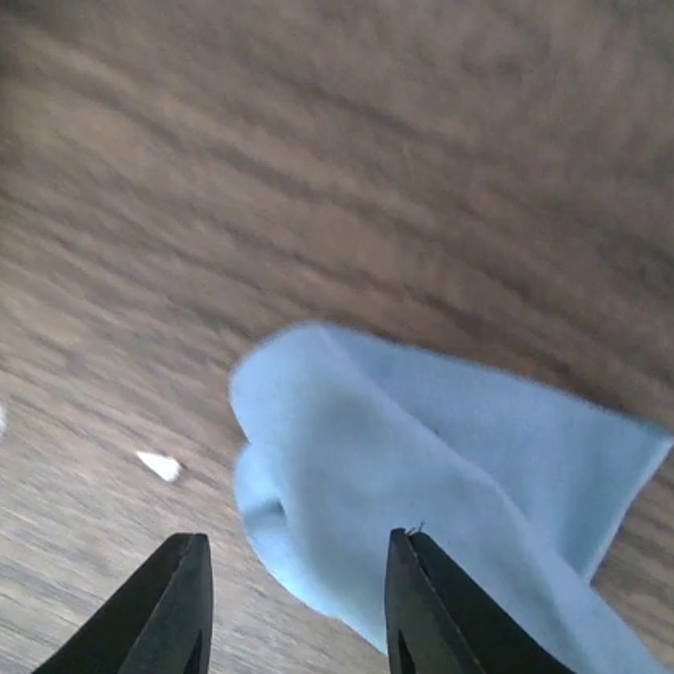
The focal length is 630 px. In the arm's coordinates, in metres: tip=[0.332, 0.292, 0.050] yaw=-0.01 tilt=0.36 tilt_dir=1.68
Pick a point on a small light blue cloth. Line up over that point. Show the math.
Small light blue cloth: at (377, 435)
Going straight down, the gripper lands at: (301, 521)
Gap right in the image: about 0.014 m
Gap up in the image: about 0.015 m
Image right, in the arm's axes = (cos(yaw), sin(yaw)) = (cos(-0.01), sin(-0.01)) = (1.000, -0.010)
Image up, in the arm's axes = (-sin(yaw), cos(yaw)) = (0.010, 1.000)
Move = gap right * image right + gap up * image up = 0.014 * (1.000, -0.010) + 0.015 * (0.010, 1.000) = (0.014, 0.015) m
Target = tip + move = (0.332, 0.292) + (0.014, 0.015) = (0.346, 0.307) m
Length of the move = sqrt(0.014^2 + 0.015^2) = 0.021 m
Already lined up (within 0.02 m)? 0.021 >= 0.02, so no
